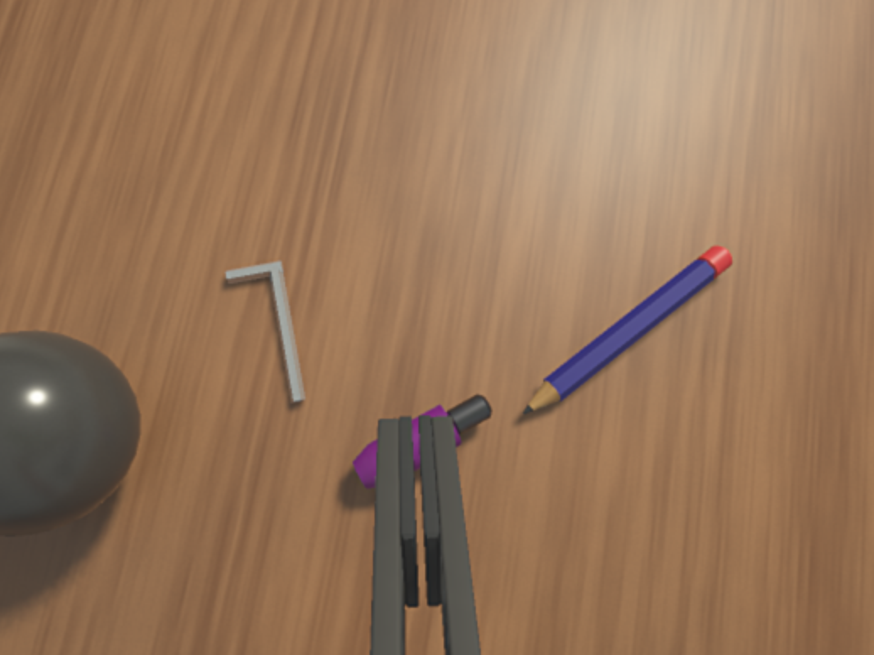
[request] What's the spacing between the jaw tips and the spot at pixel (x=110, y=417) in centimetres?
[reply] 9.9 centimeters
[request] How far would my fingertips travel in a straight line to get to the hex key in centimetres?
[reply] 11.2 centimeters
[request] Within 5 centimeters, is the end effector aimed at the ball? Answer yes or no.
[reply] No
